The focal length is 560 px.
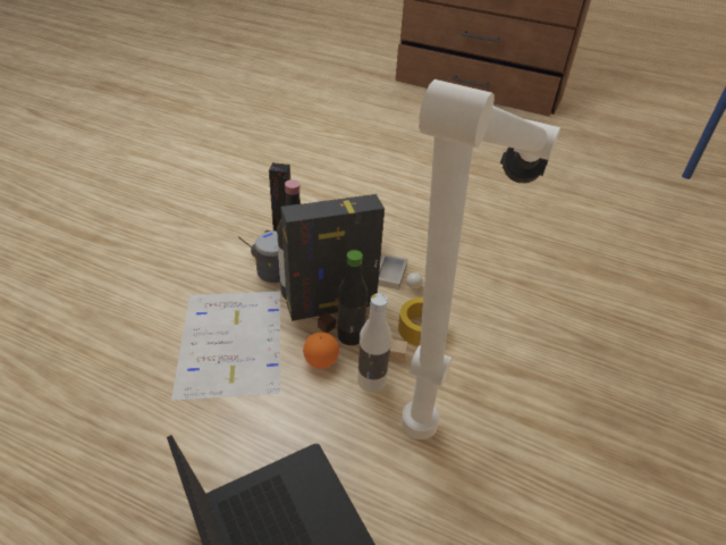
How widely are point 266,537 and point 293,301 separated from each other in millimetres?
489

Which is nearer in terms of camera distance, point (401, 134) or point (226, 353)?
point (226, 353)

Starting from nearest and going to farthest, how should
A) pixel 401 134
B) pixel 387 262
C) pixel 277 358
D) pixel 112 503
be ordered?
pixel 112 503
pixel 277 358
pixel 387 262
pixel 401 134

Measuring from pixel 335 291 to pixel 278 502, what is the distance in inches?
18.39

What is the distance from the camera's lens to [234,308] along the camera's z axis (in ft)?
4.197

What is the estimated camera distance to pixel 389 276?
1.383 meters

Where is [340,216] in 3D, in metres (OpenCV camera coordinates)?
(-0.044, -0.112, 1.105)

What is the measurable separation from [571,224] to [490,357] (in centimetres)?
59.7

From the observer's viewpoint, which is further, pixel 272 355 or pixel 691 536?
pixel 272 355

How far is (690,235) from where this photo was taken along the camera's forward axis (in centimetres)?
157.9

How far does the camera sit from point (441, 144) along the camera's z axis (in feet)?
1.835

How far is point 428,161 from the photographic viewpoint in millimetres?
1822

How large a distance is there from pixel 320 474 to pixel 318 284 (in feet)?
1.323

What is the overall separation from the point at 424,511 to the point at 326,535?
0.564 feet

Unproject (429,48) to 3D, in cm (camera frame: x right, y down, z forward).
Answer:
(27.7, -93.7, 232.4)

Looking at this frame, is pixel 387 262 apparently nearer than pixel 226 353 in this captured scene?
No

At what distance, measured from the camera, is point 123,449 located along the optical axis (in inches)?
39.44

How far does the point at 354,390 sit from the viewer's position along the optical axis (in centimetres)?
112.3

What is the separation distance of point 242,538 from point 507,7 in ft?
6.177

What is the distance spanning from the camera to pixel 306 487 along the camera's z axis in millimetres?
951

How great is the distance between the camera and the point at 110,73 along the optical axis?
87.95 inches

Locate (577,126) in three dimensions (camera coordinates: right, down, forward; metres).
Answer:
(0.800, -0.542, 2.068)

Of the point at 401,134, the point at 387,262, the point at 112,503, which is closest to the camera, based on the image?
the point at 112,503
